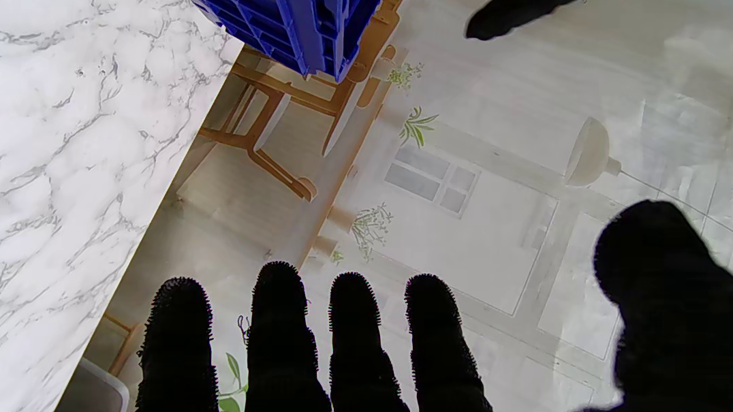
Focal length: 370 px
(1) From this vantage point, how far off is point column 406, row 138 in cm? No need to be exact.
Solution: 69 centimetres
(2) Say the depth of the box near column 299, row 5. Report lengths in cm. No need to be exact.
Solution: 17 centimetres
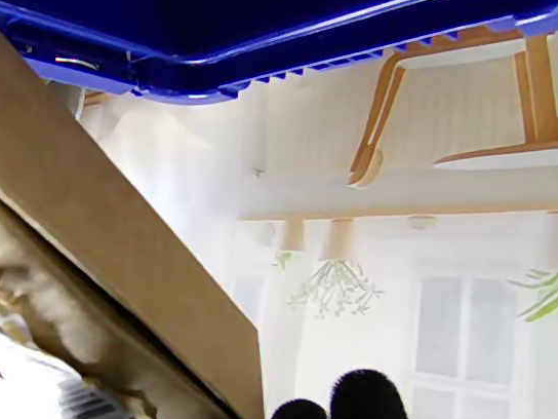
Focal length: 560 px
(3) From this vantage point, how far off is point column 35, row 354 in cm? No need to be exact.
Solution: 10 centimetres
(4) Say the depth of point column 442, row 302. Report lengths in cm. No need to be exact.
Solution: 59 centimetres
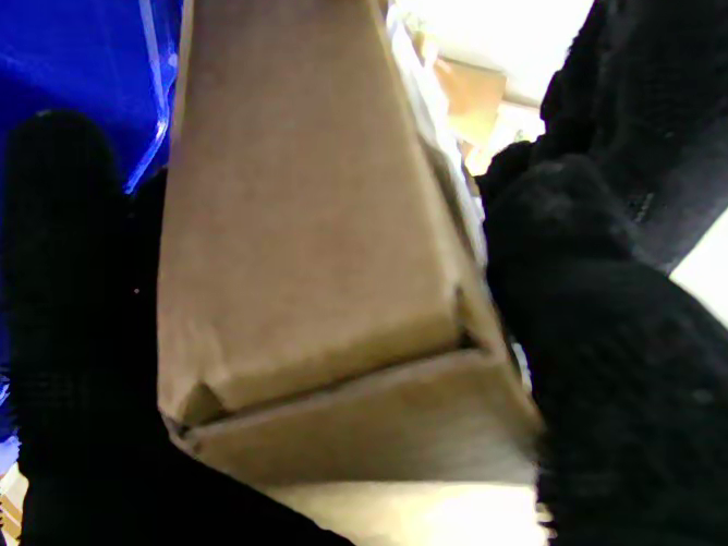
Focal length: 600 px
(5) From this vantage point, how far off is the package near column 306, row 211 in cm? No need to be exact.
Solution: 7 centimetres
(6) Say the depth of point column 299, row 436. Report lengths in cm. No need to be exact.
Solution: 7 centimetres
